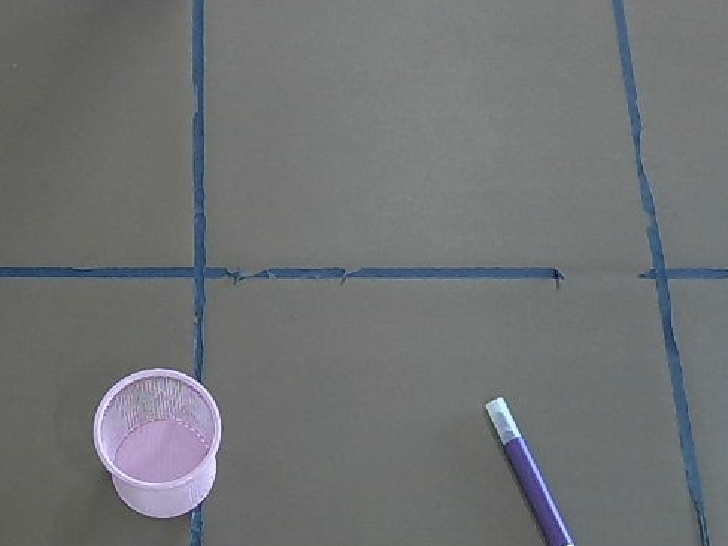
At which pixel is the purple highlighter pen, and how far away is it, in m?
(528, 476), 0.827 m
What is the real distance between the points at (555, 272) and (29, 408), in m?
0.462
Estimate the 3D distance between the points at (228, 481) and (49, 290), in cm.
22.9
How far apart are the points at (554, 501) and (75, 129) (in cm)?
52.6
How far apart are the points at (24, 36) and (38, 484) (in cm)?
43.8
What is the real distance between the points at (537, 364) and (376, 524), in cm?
19.5
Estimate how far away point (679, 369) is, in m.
0.868
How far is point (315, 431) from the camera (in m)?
0.851
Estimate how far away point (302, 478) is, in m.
0.831
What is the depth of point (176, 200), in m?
0.927
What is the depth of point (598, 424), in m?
0.854
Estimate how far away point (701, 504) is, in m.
0.828
